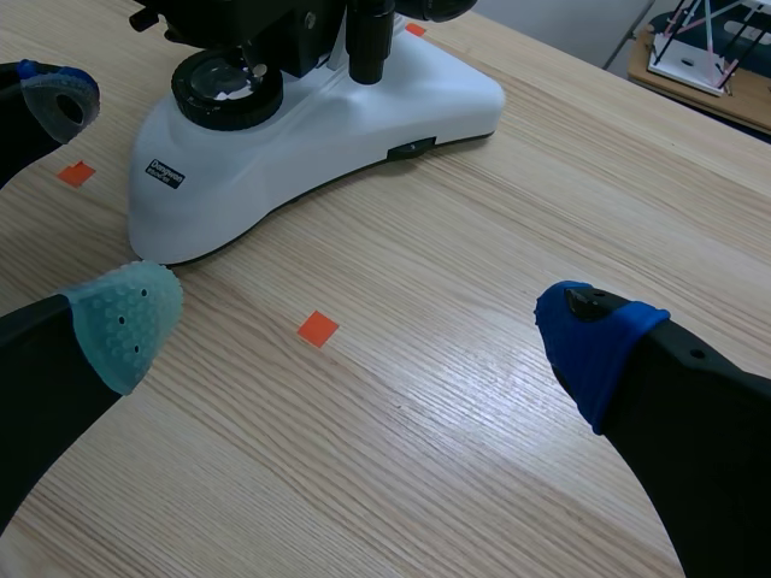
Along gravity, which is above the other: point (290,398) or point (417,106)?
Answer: point (417,106)
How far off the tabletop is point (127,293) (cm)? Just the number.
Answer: 19.4
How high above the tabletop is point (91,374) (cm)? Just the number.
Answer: 18.9
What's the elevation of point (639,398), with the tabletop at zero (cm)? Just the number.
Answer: 20.2
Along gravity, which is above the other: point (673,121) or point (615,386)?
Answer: point (615,386)
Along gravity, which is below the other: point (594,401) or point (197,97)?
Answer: point (197,97)
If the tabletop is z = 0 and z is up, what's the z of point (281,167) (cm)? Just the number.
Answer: 4.9
